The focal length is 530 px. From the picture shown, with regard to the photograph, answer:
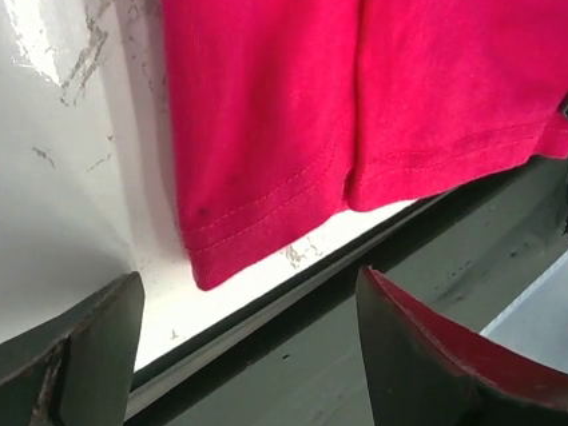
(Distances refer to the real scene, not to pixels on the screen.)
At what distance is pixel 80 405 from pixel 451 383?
2.53 inches

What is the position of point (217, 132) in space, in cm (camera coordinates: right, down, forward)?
(-1.7, -2.1, 13.5)

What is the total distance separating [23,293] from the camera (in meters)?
0.126

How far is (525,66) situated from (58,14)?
19.2 cm

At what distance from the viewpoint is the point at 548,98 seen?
0.781 ft

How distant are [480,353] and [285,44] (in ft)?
0.309

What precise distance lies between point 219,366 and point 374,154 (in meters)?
0.097

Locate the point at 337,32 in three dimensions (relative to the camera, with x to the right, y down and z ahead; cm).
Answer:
(1.5, -5.3, 15.4)

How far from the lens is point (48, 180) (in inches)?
4.73

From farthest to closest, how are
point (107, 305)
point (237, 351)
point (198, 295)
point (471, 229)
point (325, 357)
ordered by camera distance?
point (471, 229) → point (325, 357) → point (237, 351) → point (198, 295) → point (107, 305)

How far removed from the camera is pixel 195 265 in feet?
0.505

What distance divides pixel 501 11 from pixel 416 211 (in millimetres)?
96

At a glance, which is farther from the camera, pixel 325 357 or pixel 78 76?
pixel 325 357

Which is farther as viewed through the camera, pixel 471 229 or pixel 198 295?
pixel 471 229

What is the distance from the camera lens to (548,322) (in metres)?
0.492

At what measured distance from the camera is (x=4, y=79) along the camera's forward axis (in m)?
0.105

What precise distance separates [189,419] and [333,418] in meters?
0.101

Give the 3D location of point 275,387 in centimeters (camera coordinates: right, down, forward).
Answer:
(-0.4, 7.4, 22.0)

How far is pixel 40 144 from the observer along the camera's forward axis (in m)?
0.115

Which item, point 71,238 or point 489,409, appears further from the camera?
point 71,238

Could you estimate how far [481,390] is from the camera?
7.0cm

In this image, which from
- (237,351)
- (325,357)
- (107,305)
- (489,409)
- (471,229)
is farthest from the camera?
(471,229)

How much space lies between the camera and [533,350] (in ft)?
1.625
